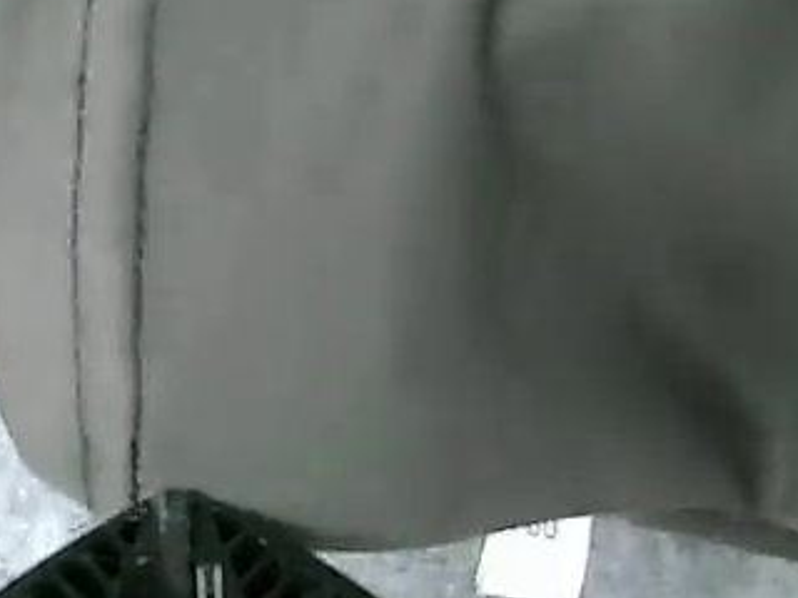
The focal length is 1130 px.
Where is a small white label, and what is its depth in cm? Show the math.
Position in the image: (534, 559)
Opposite edges: (482, 547), (586, 564)
Size in pixels = sqrt((586 - 482)**2 + (564 - 547)**2) = 105 px
Physical size ~ 1.6 cm
Distance = focal length * physical size / size in pixels = 1130 * 1.6 / 105 = 17.2 cm
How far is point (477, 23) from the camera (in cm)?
11.8
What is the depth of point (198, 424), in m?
0.138
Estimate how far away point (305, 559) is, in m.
0.113
